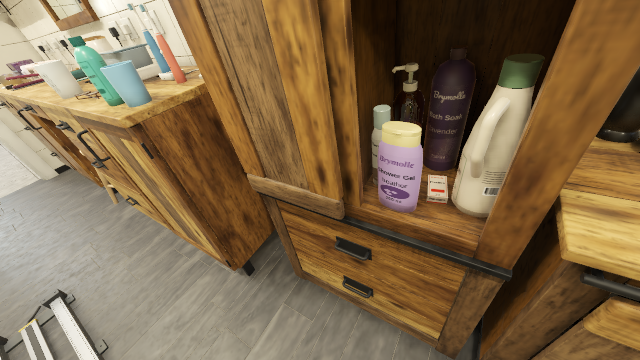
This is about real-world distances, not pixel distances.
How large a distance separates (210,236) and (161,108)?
18.67 inches

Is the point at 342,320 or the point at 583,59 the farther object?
the point at 342,320

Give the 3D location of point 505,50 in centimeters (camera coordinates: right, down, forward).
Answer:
(36.6, -25.5, 46.5)

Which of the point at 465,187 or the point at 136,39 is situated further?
the point at 136,39

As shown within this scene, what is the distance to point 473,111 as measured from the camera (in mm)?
558

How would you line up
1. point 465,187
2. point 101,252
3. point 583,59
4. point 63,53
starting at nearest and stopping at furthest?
point 583,59, point 465,187, point 101,252, point 63,53

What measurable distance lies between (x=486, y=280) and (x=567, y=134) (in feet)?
1.074

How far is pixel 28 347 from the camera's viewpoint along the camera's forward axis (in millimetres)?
988

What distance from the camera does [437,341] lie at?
0.735 metres

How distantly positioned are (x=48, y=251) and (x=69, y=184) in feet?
3.161

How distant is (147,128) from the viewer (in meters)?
0.628

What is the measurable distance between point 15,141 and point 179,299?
94.98 inches

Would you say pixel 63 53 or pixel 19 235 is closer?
pixel 19 235

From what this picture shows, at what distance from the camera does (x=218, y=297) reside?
1053 millimetres

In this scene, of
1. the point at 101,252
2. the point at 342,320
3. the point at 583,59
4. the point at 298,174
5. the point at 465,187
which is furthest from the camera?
the point at 101,252

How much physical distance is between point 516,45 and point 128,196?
68.17 inches

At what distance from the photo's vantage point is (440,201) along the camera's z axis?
0.511 meters

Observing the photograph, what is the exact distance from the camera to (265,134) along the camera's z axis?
1.683ft

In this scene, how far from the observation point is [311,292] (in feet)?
3.286

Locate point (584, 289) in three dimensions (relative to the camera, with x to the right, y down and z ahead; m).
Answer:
(0.360, 0.149, 0.321)

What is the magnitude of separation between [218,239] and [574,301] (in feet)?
3.162

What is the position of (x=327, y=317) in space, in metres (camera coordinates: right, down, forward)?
(0.029, 0.534, 0.915)

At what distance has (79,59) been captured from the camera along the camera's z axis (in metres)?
0.603
